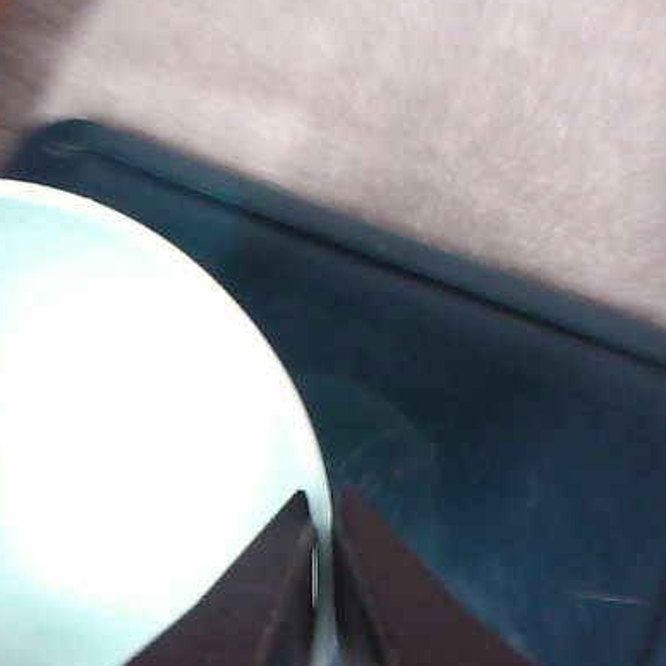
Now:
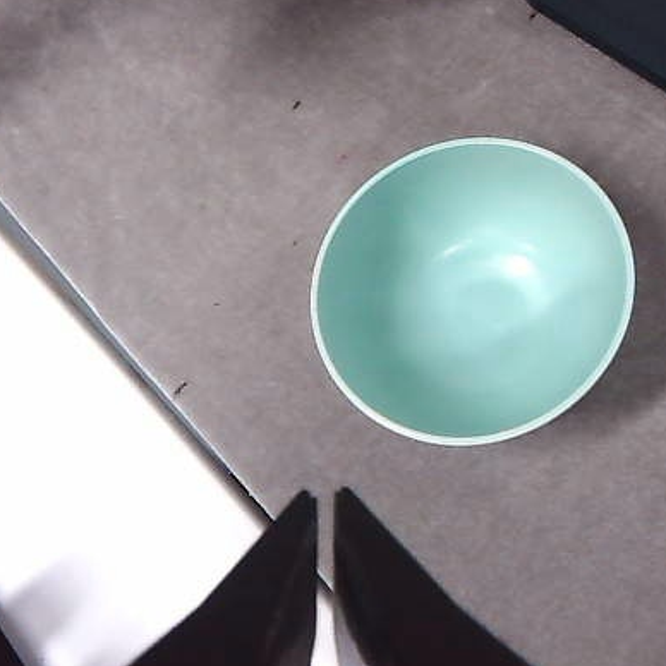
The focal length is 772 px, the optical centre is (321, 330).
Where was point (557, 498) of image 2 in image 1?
out of view
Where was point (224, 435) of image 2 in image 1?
out of view
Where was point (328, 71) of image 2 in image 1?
out of view
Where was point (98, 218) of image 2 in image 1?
out of view
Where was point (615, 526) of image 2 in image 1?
out of view
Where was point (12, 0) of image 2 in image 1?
out of view
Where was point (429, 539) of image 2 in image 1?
out of view
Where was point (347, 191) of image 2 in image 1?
out of view
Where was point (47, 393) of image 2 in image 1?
out of view
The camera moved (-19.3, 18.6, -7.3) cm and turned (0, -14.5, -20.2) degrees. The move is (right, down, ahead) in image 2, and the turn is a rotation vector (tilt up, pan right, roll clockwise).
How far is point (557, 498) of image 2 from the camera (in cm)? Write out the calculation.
Same point in image 1: out of view, so can't triangulate
Estimated depth ≈ 30.9 cm
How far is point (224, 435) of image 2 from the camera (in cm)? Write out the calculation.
Same point in image 1: out of view, so can't triangulate
Estimated depth ≈ 36.6 cm
